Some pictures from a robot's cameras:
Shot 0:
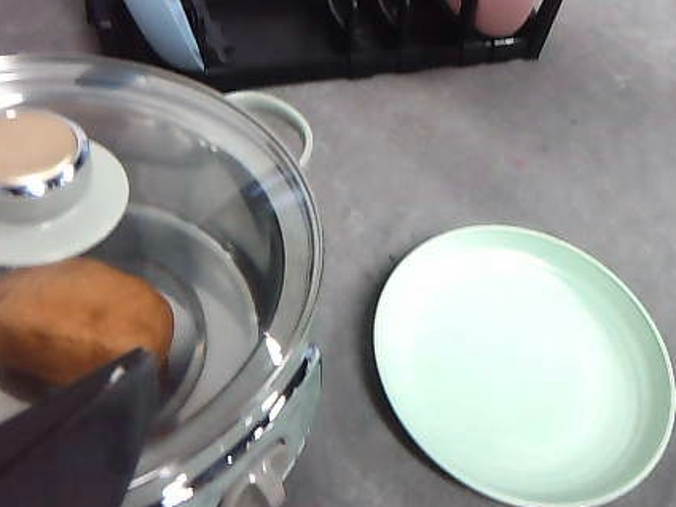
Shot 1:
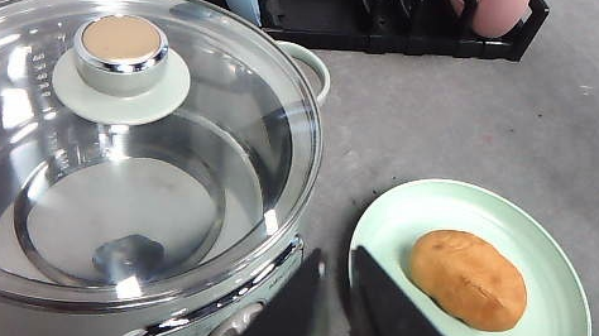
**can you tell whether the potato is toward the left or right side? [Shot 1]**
right

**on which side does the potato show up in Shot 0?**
left

